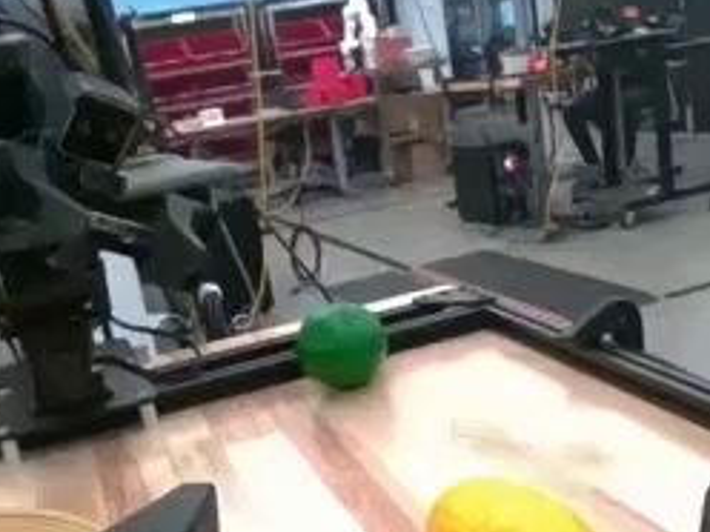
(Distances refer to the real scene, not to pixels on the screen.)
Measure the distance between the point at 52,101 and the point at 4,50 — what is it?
0.143 ft

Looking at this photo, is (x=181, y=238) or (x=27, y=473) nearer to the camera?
(x=181, y=238)

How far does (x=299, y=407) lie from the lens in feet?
2.375

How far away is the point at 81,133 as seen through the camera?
597 millimetres

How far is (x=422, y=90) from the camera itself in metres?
5.420

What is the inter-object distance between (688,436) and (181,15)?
193.44 inches

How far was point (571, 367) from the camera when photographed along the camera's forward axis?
71.1 centimetres

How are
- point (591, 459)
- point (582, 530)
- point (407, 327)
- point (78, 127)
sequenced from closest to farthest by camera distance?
1. point (582, 530)
2. point (591, 459)
3. point (78, 127)
4. point (407, 327)

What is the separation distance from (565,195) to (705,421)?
4673mm

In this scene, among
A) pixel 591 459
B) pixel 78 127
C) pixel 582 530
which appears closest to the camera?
pixel 582 530

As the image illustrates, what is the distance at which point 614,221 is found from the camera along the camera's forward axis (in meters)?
5.082

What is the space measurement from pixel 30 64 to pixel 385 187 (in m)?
5.141

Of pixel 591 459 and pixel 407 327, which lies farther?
pixel 407 327

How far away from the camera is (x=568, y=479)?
0.529 m

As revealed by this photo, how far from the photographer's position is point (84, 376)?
72.6cm

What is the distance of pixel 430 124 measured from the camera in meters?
5.521

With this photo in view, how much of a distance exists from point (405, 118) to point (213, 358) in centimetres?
474.8

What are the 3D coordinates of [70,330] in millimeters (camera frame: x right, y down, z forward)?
(-220, 51, 723)

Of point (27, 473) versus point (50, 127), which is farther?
point (27, 473)

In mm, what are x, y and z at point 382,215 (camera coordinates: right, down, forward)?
(160, -274, 5431)

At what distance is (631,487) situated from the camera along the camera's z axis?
505 millimetres

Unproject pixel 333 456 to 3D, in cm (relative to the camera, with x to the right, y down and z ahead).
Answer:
(-1.4, 12.9, 61.7)

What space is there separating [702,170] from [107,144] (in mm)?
5381
